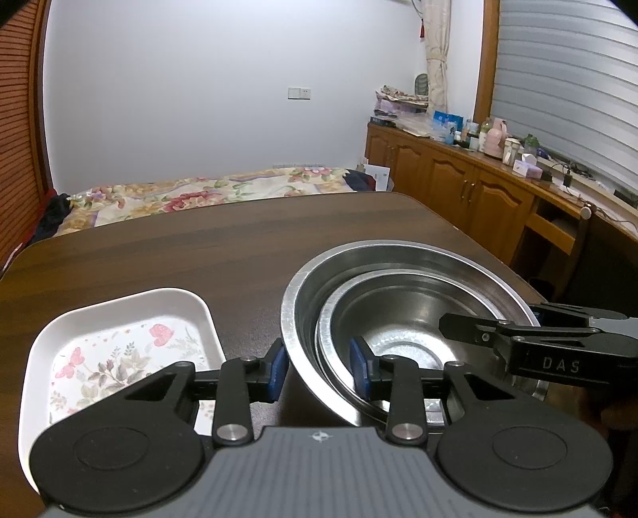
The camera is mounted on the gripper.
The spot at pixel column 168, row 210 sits 1.0 metres from the camera.
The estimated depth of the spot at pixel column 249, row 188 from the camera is 1.2 metres.
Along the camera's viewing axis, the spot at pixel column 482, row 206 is 1.3 metres out.
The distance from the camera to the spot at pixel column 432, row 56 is 1.6 metres.
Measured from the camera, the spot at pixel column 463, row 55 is 1.4 metres away.
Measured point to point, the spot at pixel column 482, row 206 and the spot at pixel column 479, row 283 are 1.3 metres apart.
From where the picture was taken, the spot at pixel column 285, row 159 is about 2.1 metres away.
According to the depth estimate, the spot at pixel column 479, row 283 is 0.2 metres from the camera.
